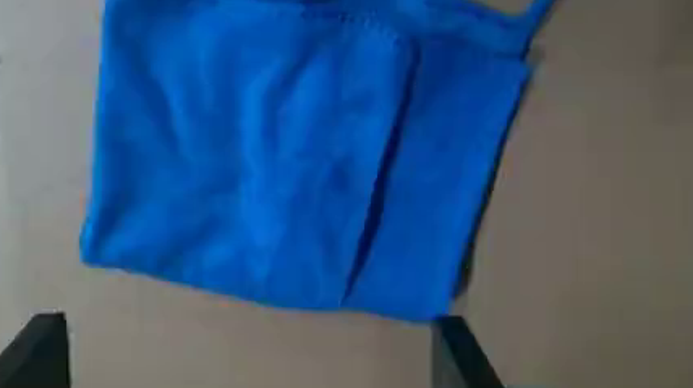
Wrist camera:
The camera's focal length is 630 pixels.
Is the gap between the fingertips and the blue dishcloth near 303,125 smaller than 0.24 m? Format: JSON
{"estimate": true}

